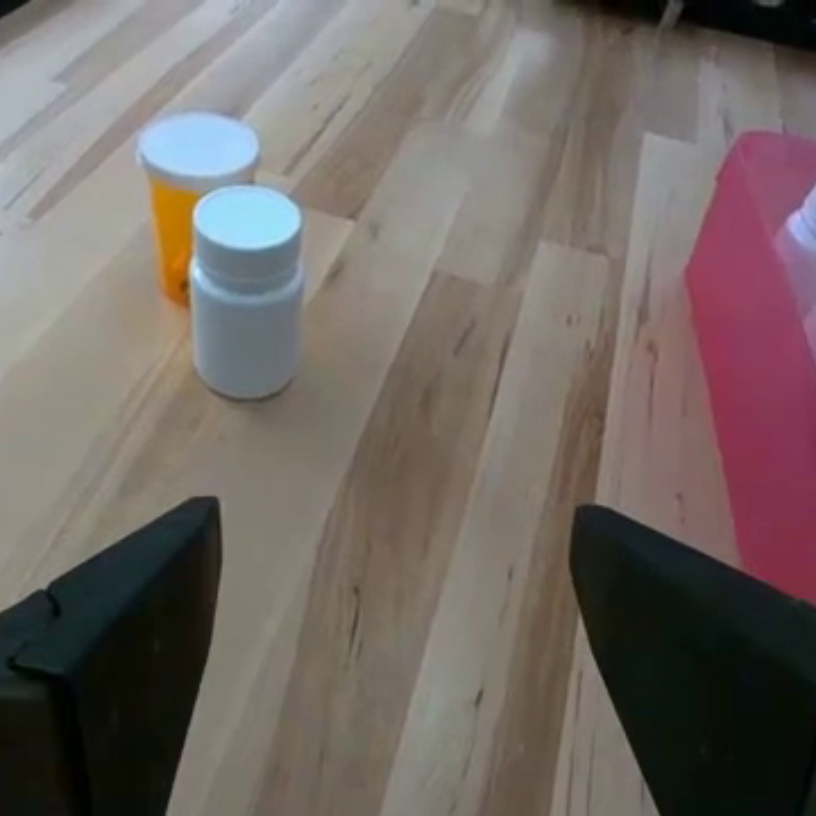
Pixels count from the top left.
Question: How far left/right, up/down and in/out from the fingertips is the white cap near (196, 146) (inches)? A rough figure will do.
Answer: I'd say 3 inches to the left, 2 inches up and 8 inches forward.

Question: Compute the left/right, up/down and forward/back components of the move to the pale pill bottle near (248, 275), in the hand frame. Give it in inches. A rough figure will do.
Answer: Roughly 2 inches to the left, 1 inch up and 6 inches forward.

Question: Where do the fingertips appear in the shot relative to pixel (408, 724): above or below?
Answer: The fingertips appear above pixel (408, 724) in the shot.

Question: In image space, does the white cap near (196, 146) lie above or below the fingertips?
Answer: The white cap near (196, 146) appears above the fingertips in the image.

